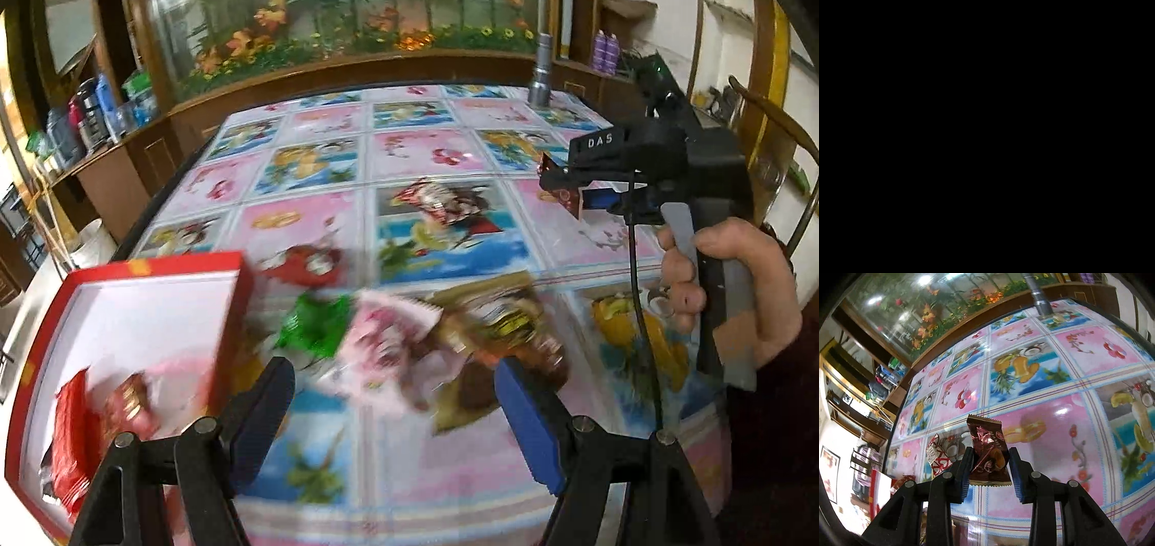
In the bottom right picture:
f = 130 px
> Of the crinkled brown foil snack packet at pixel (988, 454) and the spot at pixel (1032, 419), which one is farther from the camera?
The spot at pixel (1032, 419).
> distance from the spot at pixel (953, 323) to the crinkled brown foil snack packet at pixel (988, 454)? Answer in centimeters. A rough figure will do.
Approx. 128 cm.
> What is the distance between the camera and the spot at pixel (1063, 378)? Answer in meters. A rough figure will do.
Approx. 0.15 m.
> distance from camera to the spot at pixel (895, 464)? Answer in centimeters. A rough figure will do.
Approx. 29 cm.
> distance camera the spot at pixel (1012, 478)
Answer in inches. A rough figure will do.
Approx. 4 in.
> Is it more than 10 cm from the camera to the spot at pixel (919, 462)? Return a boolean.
True
